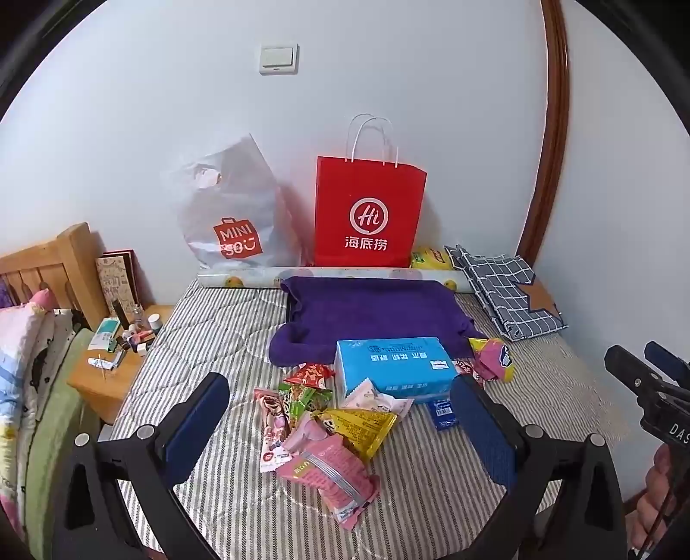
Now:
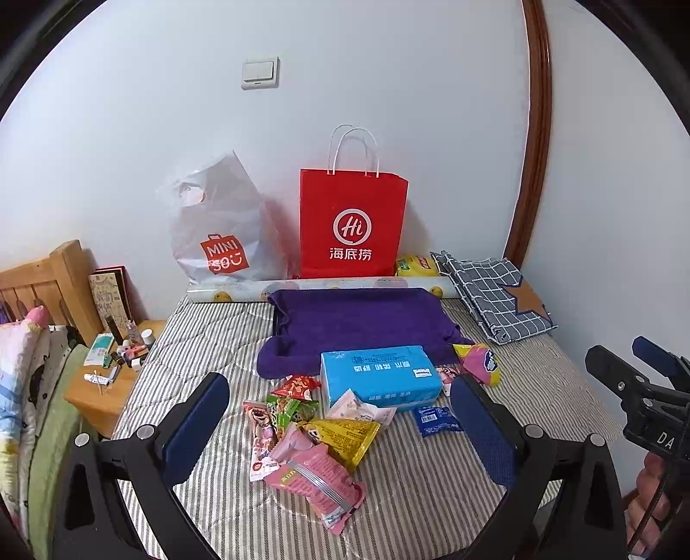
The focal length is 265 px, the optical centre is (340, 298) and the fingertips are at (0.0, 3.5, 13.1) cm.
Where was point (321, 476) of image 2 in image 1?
[335, 468]
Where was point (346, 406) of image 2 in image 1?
[362, 395]
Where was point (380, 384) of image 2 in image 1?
[397, 374]
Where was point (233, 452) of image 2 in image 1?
[242, 442]
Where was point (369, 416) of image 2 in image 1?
[386, 407]
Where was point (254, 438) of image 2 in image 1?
[265, 427]
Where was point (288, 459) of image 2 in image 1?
[301, 450]
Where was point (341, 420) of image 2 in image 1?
[357, 410]
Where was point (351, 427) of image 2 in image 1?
[367, 417]
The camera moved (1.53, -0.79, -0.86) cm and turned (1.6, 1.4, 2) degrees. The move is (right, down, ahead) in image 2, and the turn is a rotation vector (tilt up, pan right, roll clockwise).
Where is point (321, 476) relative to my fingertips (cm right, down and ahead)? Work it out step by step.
Same point in image 1: (335, 468)
Lens distortion: too large to triangulate
Depth ≈ 21.5 cm
Right of the camera ≈ -1.9 cm
Down from the camera ≈ 17.2 cm
Offset = (right, down, depth) - fingertips = (-1.9, 17.2, 21.5) - (0.0, 3.5, 13.1) = (-1.9, 13.7, 8.4) cm
Between the fingers? no
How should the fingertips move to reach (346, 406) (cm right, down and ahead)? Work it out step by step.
Same point in image 1: (362, 395)
Lens distortion: too large to triangulate
Depth ≈ 29.2 cm
Right of the camera ≈ 0.6 cm
Down from the camera ≈ 12.5 cm
Offset = (right, down, depth) - fingertips = (0.6, 12.5, 29.2) - (0.0, 3.5, 13.1) = (0.6, 9.0, 16.1) cm
Between the fingers? no
